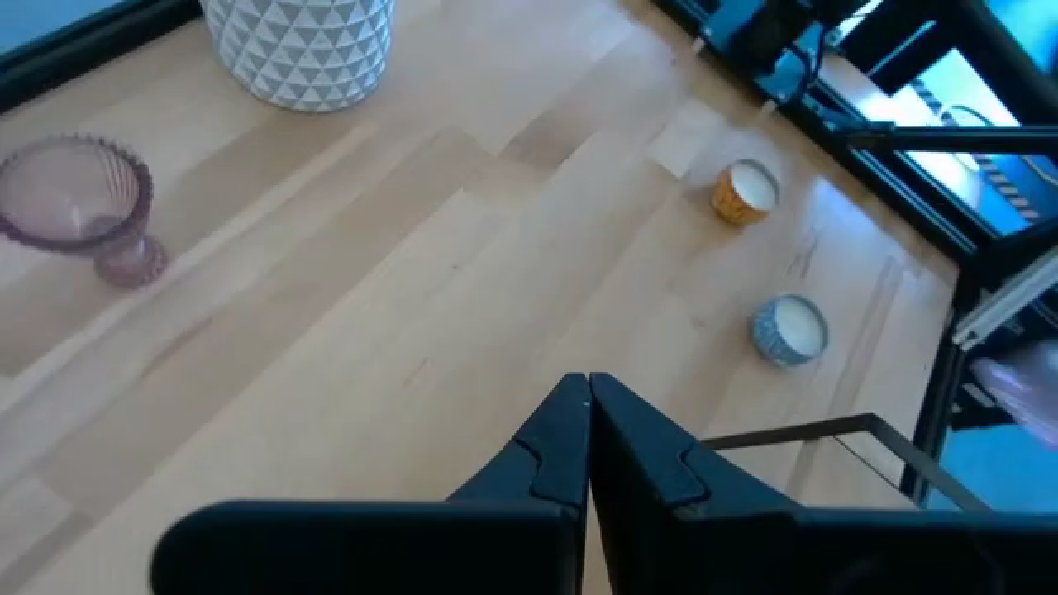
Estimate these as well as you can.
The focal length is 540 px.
The physical width of the blue patterned round container at <791, 336> comes out to 60 mm.
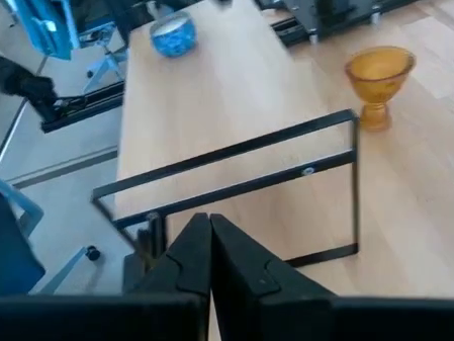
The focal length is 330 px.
The physical width of the blue-patterned holder at <174, 38> comes out to 61 mm.
